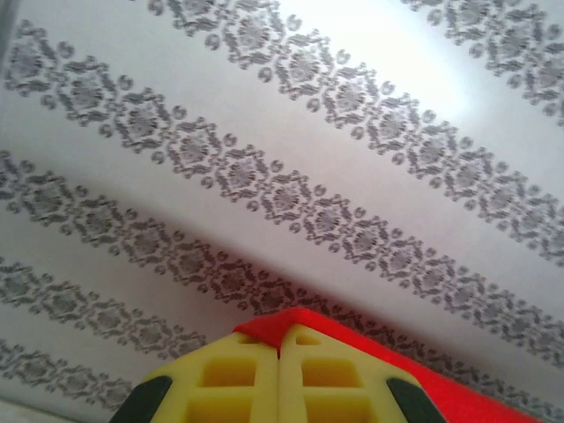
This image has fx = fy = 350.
**Estimate how far from the lens the point at column 543, row 280 is. Use cm. No need to be exact.**
Around 49cm.

**Does the gap between the lens and the point at column 237, row 39 exceed 50cm?**
No.

**Of the point at column 23, row 382 and the wall at pixel column 264, row 176, which has the smaller depth?**
The wall at pixel column 264, row 176.

**Find the distance between the point at column 103, row 167 and the camera. Use cm. No need to be exact.**
Around 38cm.

**does the camera sit more than 27cm from the point at column 215, row 188**
Yes.

